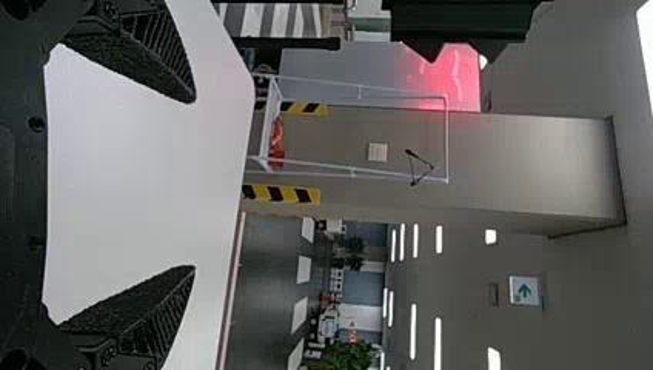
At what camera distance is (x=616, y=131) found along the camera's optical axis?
2156 mm

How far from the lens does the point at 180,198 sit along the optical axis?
1.472 ft

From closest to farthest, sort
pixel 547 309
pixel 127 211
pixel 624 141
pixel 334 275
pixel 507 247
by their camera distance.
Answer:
pixel 127 211 < pixel 624 141 < pixel 547 309 < pixel 507 247 < pixel 334 275

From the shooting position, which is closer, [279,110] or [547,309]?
[279,110]

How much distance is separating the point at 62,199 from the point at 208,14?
347 mm

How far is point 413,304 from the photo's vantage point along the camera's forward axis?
7.964 m

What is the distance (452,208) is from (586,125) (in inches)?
41.90

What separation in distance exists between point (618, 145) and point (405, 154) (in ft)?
4.440

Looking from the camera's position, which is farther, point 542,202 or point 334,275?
point 334,275

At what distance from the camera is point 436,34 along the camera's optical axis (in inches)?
70.64

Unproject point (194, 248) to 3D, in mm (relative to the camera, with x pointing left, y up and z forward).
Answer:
(197, -98, 498)

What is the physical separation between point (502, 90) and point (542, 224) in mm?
2251

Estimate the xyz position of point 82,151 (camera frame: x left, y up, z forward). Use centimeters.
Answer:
(21.0, 2.7, 28.5)

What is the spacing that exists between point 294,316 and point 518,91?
17.453 feet

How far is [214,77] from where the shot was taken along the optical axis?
1.721ft

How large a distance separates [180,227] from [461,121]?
7.237 ft

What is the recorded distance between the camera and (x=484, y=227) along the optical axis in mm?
2691

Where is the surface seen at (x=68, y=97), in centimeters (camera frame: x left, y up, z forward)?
(20.9, 6.9, 26.7)

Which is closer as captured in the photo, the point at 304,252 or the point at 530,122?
the point at 530,122

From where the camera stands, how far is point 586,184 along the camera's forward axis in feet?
6.890

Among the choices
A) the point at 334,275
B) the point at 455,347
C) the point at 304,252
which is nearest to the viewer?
the point at 455,347

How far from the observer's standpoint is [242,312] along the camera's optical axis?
10.924ft

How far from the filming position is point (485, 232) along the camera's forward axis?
4.150 m
